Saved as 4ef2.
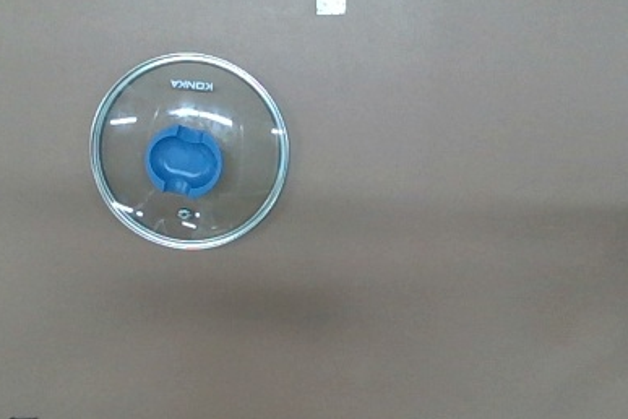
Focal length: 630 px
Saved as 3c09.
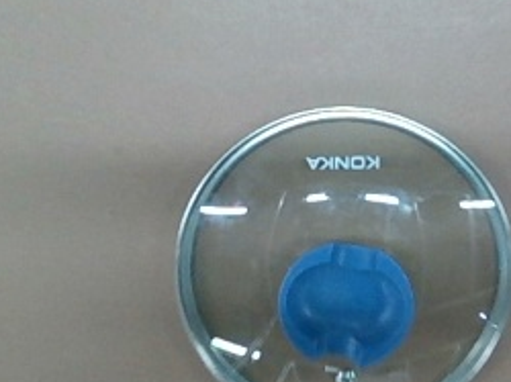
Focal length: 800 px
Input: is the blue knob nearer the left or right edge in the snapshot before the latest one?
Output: Left.
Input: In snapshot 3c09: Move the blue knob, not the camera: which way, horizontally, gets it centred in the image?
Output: Left.
